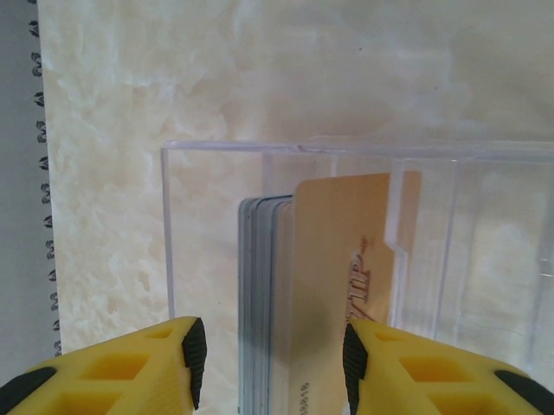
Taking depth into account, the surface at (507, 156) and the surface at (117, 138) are 201mm apart.
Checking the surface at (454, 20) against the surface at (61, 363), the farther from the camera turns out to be the surface at (454, 20).
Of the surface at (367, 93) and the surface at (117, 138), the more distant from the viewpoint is the surface at (117, 138).
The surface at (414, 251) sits 132mm from the camera.
